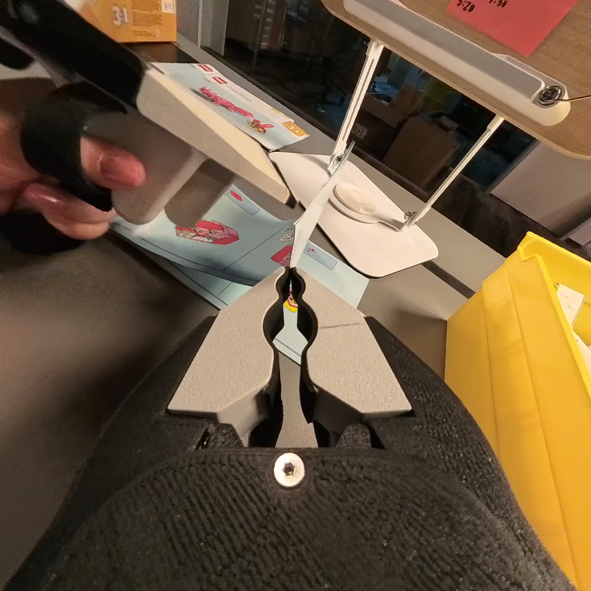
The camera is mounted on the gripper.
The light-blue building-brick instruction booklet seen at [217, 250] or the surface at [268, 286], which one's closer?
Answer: the surface at [268, 286]
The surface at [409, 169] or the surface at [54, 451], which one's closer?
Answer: the surface at [54, 451]
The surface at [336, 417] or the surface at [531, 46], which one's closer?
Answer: the surface at [336, 417]
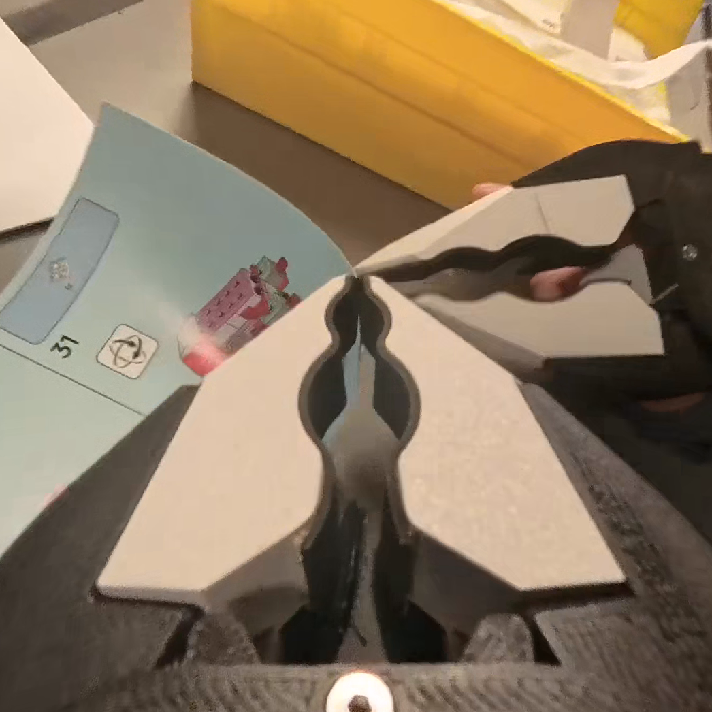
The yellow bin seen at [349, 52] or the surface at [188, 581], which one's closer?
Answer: the surface at [188, 581]
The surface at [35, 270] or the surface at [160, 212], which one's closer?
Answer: the surface at [160, 212]
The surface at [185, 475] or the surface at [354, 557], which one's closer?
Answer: the surface at [185, 475]
